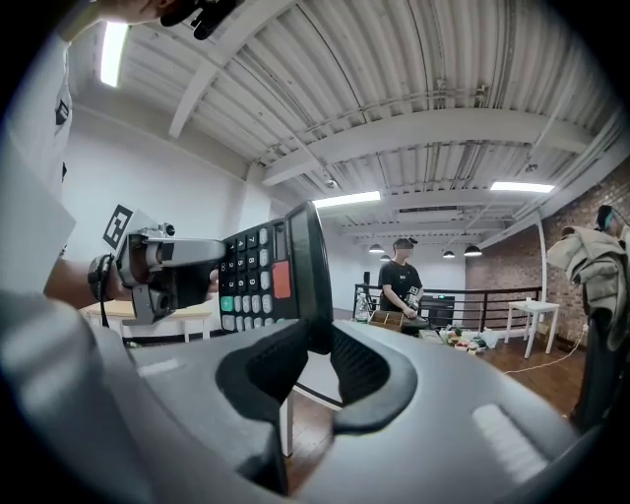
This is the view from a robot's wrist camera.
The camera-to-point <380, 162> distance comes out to 2.16 m.
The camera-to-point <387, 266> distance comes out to 1.51 m.
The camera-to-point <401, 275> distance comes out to 1.41 m.
